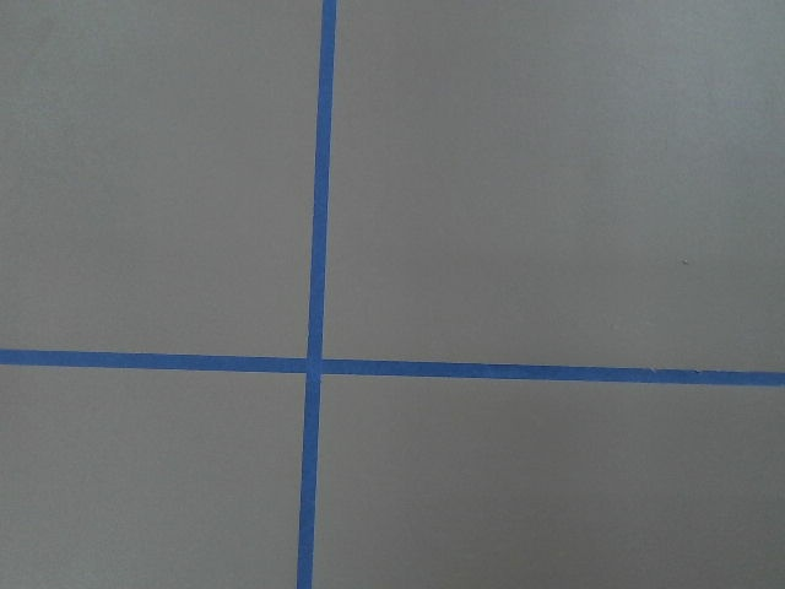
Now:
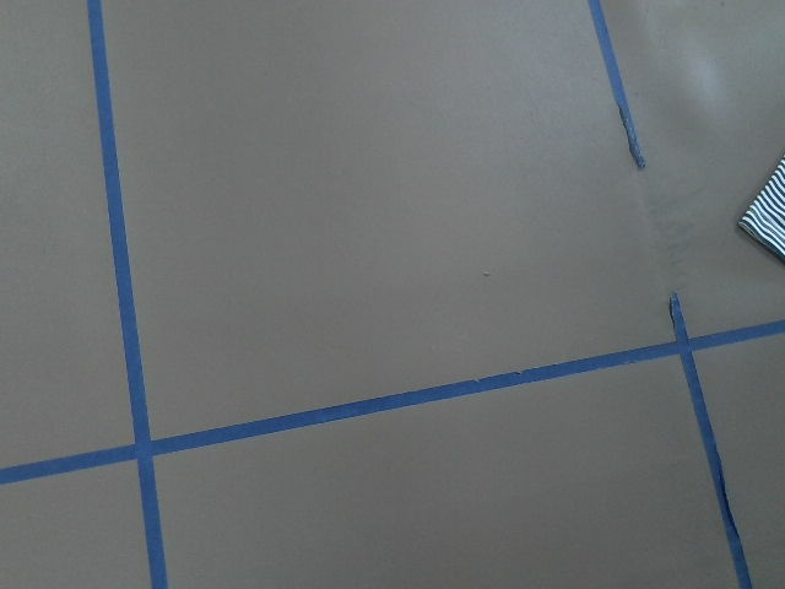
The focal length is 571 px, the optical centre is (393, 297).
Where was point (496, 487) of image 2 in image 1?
[649, 481]
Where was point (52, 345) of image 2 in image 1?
[243, 245]
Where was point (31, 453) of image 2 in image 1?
[208, 345]
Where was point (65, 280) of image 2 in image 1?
[265, 183]
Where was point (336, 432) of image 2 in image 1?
[501, 390]
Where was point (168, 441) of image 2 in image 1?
[338, 362]
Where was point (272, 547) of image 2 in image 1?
[419, 487]
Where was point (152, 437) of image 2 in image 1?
[324, 355]
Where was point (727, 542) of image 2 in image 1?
out of view
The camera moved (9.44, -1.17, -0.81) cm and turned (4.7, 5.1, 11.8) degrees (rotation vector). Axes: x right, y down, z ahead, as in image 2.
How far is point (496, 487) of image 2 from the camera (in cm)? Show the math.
Same point in image 1: (649, 481)
Lens distortion: small
With the camera's turn undone = (649, 481) rotated by (-4.7, -5.1, -11.8) degrees = (632, 475)
Shift in x = 632 − 496 = 136 px
Pixels from centre = 632 − 393 = 239 px
Depth = (focal length × move right − pixels from centre × move ahead) ÷ shift = (571 × 9.44 − 239 × (-0.81)) ÷ 136 = (5390.24 − (-193.59)) ÷ 136 = 5583.83 ÷ 136 = 41.1 cm
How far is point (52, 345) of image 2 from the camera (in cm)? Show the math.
Same point in image 1: (243, 245)
Lens distortion: small
With the camera's turn undone = (243, 245) rotated by (-4.7, -5.1, -11.8) degrees = (185, 329)
Shift in x = 185 − 52 = 133 px
Pixels from centre = 185 − 393 = -208 px
Depth = (focal length × move right − pixels from centre × move ahead) ÷ shift = (571 × 9.44 − (-208) × (-0.81)) ÷ 133 = (5390.24 − 168.48) ÷ 133 = 5221.76 ÷ 133 = 39.3 cm
